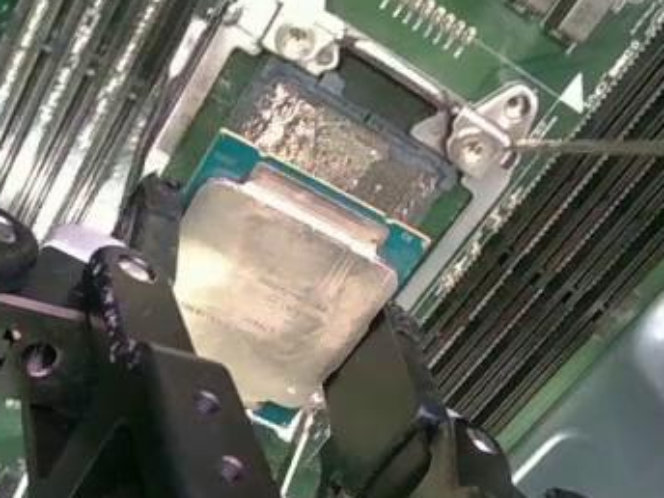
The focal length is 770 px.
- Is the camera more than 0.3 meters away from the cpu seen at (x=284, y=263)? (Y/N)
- N
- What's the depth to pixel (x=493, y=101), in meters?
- 0.180 meters
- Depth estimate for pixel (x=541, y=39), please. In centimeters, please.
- 17.8 centimeters
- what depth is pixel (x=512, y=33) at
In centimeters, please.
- 17.6 centimeters
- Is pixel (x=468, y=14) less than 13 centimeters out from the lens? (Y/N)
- N
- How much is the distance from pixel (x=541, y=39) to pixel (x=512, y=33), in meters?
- 0.007 meters
